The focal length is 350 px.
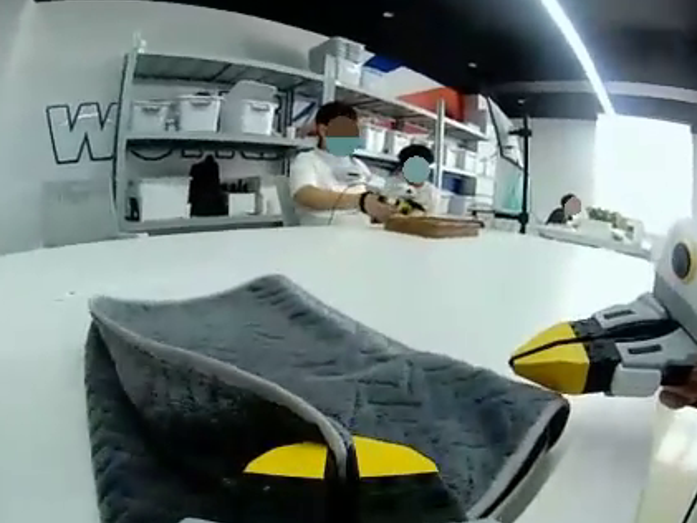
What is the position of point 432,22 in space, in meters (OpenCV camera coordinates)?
(0.855, -2.405, 2.873)

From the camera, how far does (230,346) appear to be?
0.847ft

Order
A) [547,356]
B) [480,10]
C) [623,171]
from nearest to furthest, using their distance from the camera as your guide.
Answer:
[547,356]
[480,10]
[623,171]

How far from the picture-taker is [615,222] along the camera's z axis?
2765 millimetres

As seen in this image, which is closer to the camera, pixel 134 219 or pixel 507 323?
pixel 507 323

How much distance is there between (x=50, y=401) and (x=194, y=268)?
1.417 feet

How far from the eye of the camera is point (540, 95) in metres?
4.49

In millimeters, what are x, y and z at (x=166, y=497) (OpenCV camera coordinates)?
(-79, 101, 112)

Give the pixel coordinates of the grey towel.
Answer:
[297, 384]

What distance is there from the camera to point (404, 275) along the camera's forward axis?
624 millimetres

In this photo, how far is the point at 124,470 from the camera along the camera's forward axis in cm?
12.0

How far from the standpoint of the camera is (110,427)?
0.487ft

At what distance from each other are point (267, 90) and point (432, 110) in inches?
110.67

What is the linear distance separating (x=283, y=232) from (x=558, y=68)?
14.628 feet

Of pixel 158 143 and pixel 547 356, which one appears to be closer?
pixel 547 356

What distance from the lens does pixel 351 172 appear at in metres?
1.72

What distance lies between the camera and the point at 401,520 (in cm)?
5.8

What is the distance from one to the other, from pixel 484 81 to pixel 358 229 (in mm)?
4189
